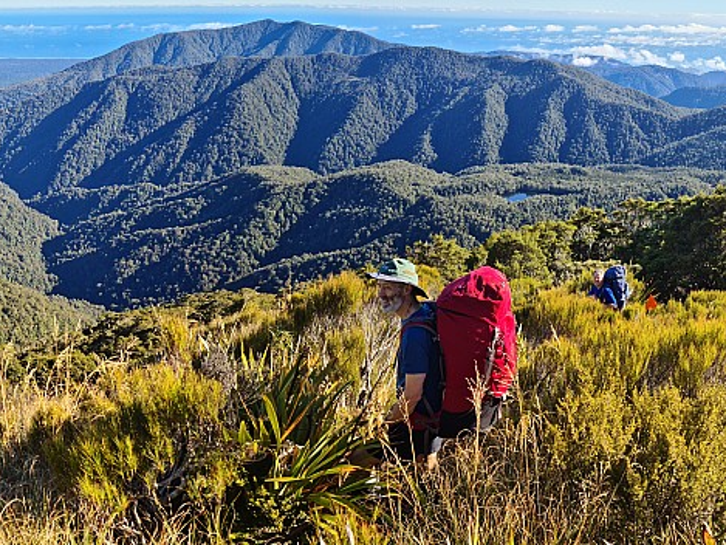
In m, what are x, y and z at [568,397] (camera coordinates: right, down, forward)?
(0.72, 0.44, 2.20)

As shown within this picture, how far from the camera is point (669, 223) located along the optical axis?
19.4 metres

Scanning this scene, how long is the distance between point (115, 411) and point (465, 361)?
1.38 m

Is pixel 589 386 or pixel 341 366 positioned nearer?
pixel 589 386

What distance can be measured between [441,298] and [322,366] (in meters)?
0.69

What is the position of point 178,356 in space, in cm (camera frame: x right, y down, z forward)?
(-106, 49, 343)

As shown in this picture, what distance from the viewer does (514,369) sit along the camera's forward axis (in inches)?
101

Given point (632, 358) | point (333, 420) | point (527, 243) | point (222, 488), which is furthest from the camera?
point (527, 243)

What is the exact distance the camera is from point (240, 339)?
390cm

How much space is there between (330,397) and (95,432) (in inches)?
35.6

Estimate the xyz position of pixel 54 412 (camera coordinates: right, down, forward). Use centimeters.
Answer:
(-144, 66, 274)

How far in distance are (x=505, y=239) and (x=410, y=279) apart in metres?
21.7

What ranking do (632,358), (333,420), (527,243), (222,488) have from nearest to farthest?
(222,488), (333,420), (632,358), (527,243)

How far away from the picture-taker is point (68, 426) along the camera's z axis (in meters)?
2.57

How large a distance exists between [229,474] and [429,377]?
897mm

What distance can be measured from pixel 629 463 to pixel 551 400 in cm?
76

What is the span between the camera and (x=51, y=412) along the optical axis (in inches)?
110

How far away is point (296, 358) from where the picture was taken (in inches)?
109

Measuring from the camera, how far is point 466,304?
2.43 metres

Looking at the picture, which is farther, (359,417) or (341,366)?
(341,366)

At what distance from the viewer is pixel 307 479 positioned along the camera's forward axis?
205cm

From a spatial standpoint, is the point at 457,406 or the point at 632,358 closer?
the point at 457,406

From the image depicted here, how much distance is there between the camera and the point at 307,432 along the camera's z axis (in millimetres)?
2341
